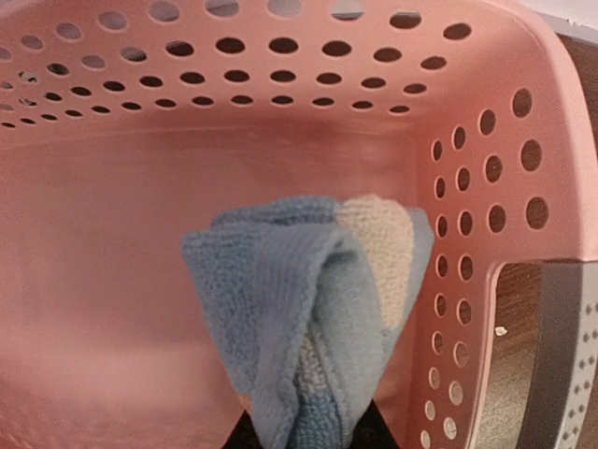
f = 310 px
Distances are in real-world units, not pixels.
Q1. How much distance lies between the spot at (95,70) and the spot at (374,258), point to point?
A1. Around 106 mm.

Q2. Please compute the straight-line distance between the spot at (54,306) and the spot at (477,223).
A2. Around 180 mm.

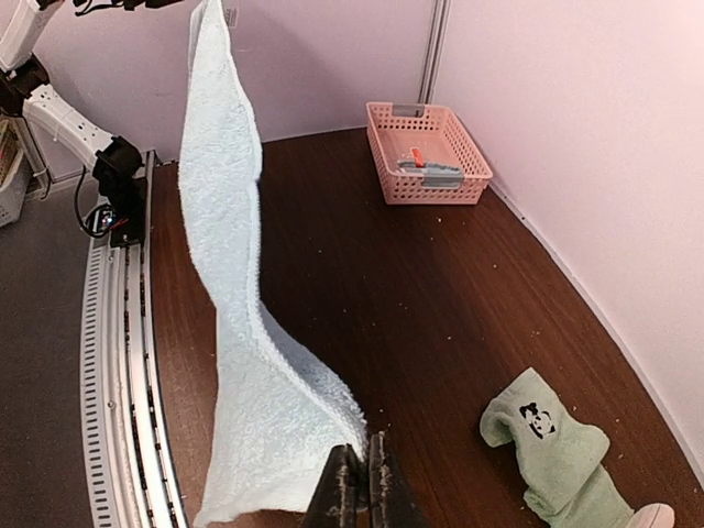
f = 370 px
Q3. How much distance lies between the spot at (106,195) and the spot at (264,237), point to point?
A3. Around 313 mm.

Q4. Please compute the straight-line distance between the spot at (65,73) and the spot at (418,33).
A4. Around 841 mm.

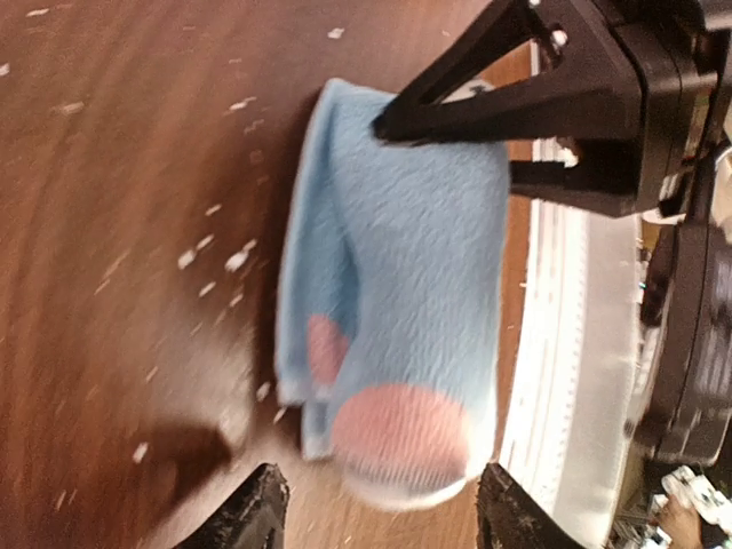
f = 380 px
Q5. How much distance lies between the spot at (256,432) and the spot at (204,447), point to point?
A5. Around 18 mm.

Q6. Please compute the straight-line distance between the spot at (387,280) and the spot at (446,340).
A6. Around 23 mm.

